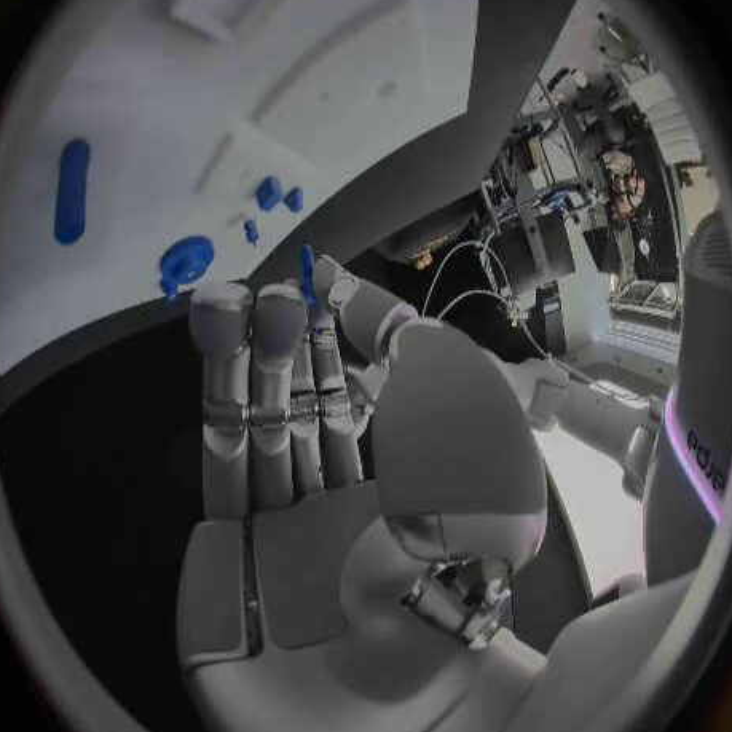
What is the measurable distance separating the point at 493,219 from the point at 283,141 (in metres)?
1.18

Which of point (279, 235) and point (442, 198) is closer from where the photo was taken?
point (279, 235)

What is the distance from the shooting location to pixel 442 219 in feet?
3.99

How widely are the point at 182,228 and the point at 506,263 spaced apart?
4.655 ft

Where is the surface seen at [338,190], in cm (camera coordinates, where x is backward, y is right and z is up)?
(-24.6, -3.5, 18.7)

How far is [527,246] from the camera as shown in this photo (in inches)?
38.54

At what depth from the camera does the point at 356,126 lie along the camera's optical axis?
0.14m

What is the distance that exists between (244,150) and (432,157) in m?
0.27

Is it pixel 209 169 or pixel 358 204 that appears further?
pixel 358 204

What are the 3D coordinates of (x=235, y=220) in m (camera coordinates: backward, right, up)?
(-0.180, -0.137, 0.122)

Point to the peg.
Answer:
(308, 273)

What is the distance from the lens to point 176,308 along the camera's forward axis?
261 millimetres

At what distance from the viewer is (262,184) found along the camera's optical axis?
0.15 meters

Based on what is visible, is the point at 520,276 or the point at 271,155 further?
the point at 520,276

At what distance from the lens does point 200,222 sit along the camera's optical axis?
0.14 metres

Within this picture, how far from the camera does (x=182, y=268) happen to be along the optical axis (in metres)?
0.16

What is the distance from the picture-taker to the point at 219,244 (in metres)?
0.20

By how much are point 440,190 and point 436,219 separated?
3.164ft
